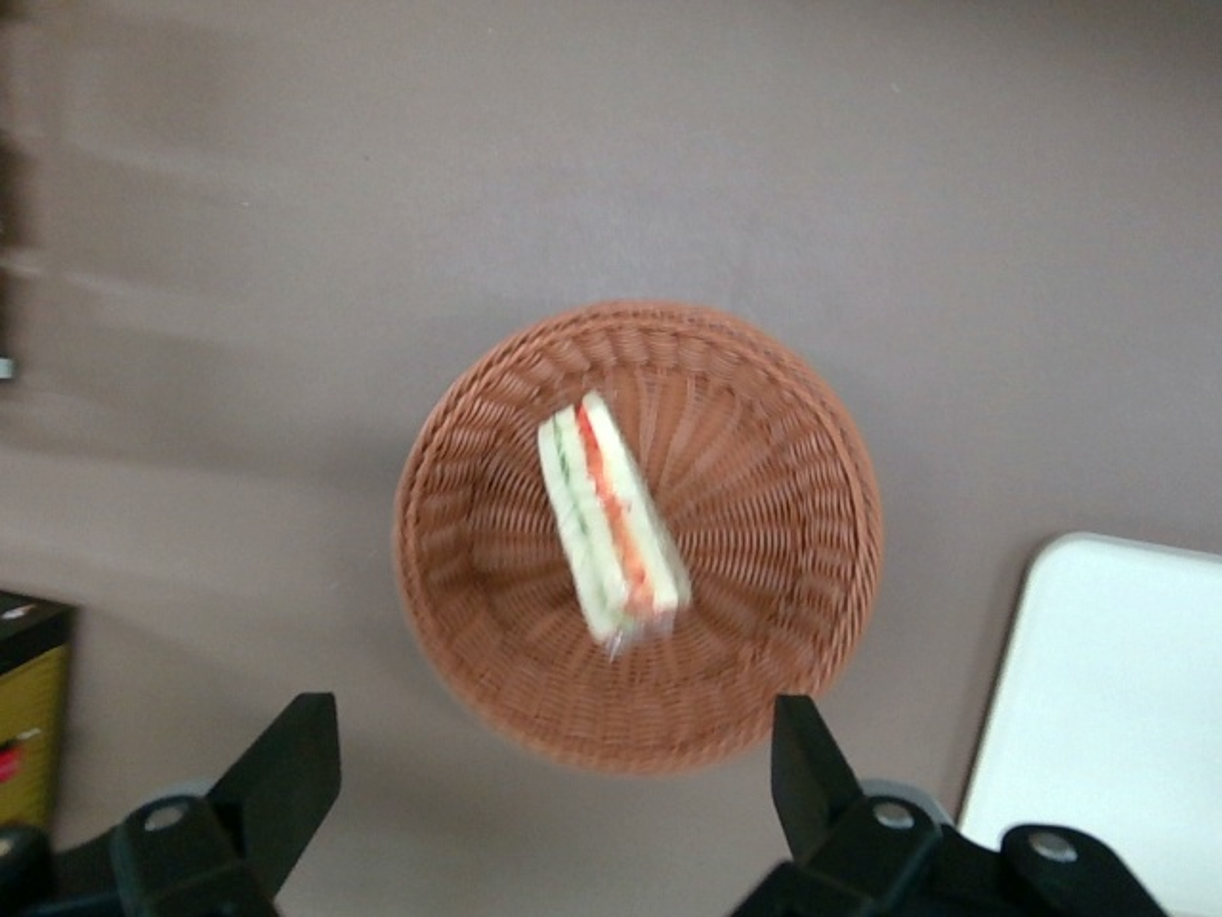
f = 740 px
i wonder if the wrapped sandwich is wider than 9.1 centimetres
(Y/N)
N
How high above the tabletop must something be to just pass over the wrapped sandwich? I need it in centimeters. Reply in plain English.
The top of the wrapped sandwich is 12.8 centimetres above the tabletop.
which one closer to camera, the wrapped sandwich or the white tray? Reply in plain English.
The wrapped sandwich and the white tray differ in depth, and the closer of them is the wrapped sandwich.
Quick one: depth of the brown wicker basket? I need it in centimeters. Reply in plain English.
The brown wicker basket lies at roughly 47.6 centimetres from the camera.
